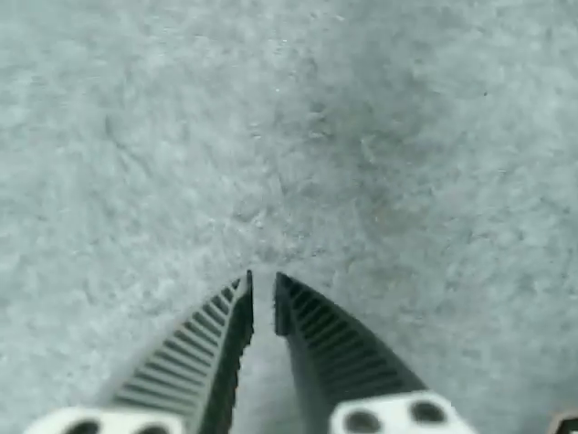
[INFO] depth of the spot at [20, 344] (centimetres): 25
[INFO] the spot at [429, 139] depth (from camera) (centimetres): 24
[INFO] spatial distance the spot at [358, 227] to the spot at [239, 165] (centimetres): 8
